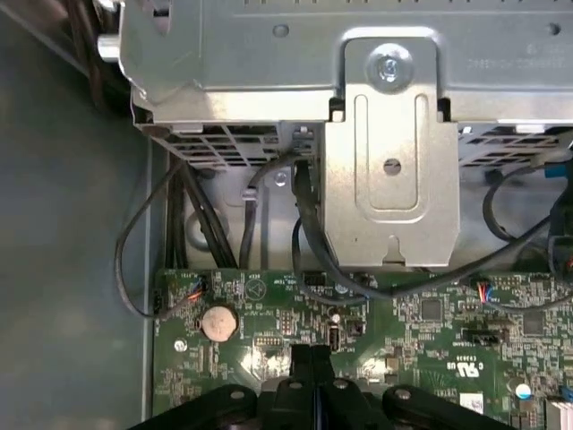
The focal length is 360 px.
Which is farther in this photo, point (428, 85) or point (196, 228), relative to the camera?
point (196, 228)

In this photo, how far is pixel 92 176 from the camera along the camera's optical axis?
149mm

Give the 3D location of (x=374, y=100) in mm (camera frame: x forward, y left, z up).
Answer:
(129, -33, 43)

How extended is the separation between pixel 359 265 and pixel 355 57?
7.6 centimetres

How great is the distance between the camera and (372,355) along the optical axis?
0.20m

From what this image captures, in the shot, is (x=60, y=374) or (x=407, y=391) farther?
(x=60, y=374)

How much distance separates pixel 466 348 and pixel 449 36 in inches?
6.51

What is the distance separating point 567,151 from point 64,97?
21.9 centimetres

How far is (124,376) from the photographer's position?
179mm

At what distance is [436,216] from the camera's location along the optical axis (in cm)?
12.7

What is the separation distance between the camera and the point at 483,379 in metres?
0.20

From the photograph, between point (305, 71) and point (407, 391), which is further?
point (305, 71)

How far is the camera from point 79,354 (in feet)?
0.46

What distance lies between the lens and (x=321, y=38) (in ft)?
0.43

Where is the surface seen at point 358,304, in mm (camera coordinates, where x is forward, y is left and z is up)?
(207, -43, -49)

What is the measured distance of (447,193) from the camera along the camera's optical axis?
127 mm

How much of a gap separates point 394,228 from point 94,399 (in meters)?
0.14

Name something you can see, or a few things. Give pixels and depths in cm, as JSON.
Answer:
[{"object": "green board", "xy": [421, 340], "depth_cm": 20.4}]
